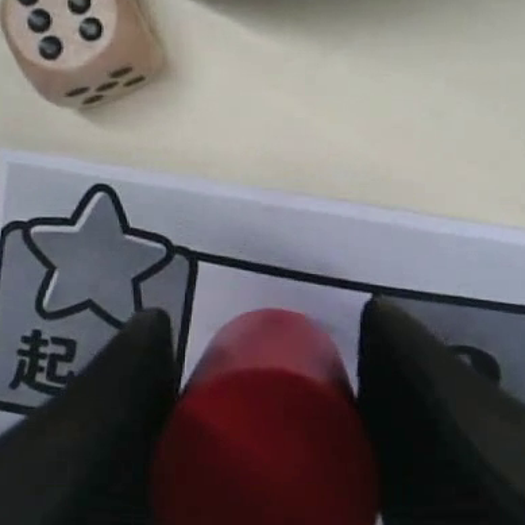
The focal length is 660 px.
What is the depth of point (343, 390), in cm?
9.9
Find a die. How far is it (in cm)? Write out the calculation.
Location: (83, 42)
Opposite edges: (13, 55), (138, 0)
Size in pixels = √((138 - 13)² + (55 - 0)²) = 137 px
True size ≈ 3.0 cm
Distance = focal length · true size / size in pixels = 660 · 3.0 / 137 = 14.5 cm
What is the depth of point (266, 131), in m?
0.171
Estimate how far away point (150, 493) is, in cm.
9.5
